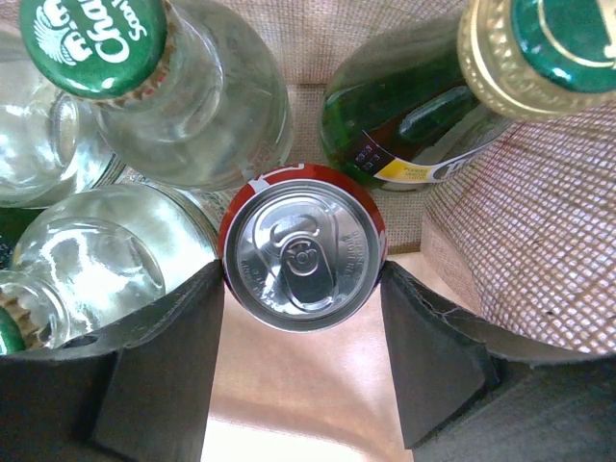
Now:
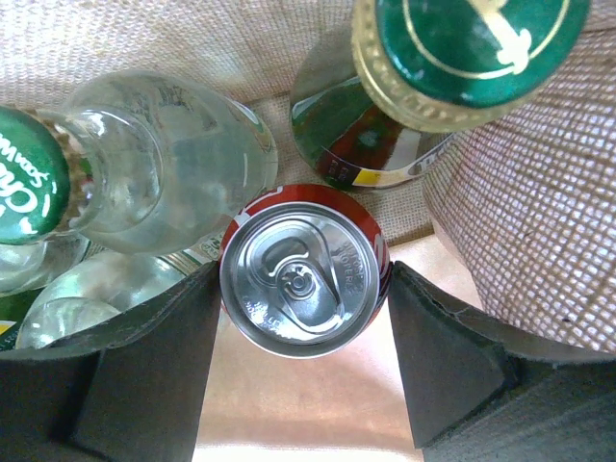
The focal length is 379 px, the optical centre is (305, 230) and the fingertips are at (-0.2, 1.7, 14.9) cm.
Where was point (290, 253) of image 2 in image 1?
[300, 228]
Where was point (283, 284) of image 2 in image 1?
[287, 256]
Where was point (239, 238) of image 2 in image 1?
[253, 203]
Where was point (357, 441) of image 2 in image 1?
[316, 431]
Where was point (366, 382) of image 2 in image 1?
[329, 380]
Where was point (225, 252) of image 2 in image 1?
[236, 215]
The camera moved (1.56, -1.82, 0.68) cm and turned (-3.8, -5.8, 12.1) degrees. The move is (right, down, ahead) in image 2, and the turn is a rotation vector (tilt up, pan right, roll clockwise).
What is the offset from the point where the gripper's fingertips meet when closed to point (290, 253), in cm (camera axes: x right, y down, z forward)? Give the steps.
In image 1: (300, 228)
Lens distortion: small
With the camera's turn undone = (300, 228) rotated by (3.8, 5.8, -12.1) degrees = (335, 200)
Parallax in y = 200 - 253 = -53 px
Pixels from centre = 200 - 230 = -30 px
Depth = (focal length * move down - pixels from centre * move ahead) / parallax = (379 * (-1.82) - (-30) * 0.68) / (-53) = (-689.78 - (-20.4)) / (-53) = -669.38 / (-53) = 12.6 cm
Right of the camera = (x - centre x) * depth / focal length = (290 - 305) * 12.6 / 379 = -0.5 cm
Down from the camera = (y - centre y) * depth / focal length = (253 - 230) * 12.6 / 379 = 0.8 cm
Offset = (right, down, depth) - fingertips = (-0.5, 0.8, 12.6) - (-0.2, 1.7, 14.9) = (-0.3, -0.9, -2.3) cm
Between the fingers? no
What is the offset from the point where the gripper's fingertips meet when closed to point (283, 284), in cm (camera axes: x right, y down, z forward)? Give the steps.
In image 1: (287, 256)
Lens distortion: small
With the camera's turn undone = (287, 256) rotated by (3.8, 5.8, -12.1) degrees = (328, 230)
Parallax in y = 230 - 284 = -54 px
Pixels from centre = 230 - 230 = 0 px
Depth = (focal length * move down - pixels from centre * move ahead) / parallax = (379 * (-1.82) - 0 * 0.68) / (-54) = (-689.78 - 0) / (-54) = -689.78 / (-54) = 12.8 cm
Right of the camera = (x - centre x) * depth / focal length = (283 - 305) * 12.8 / 379 = -0.7 cm
Down from the camera = (y - centre y) * depth / focal length = (284 - 230) * 12.8 / 379 = 1.8 cm
Offset = (right, down, depth) - fingertips = (-0.7, 1.8, 12.8) - (-0.2, 1.7, 14.9) = (-0.5, 0.1, -2.1) cm
Between the fingers? maybe
